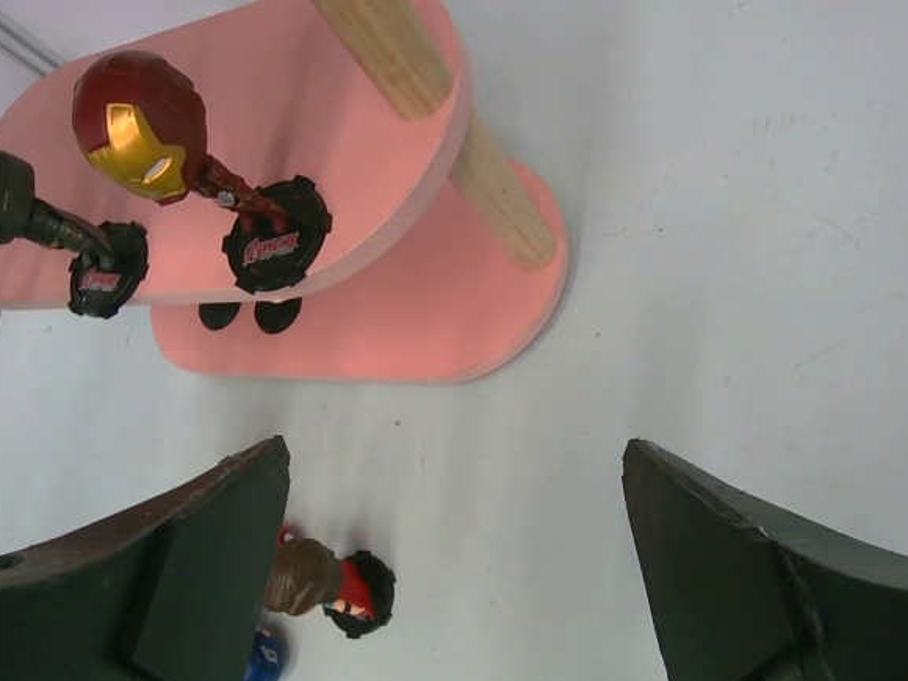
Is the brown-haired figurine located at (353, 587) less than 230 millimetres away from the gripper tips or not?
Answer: no
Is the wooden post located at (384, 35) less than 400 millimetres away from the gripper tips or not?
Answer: yes
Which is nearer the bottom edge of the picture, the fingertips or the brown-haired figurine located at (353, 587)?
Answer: the brown-haired figurine located at (353, 587)
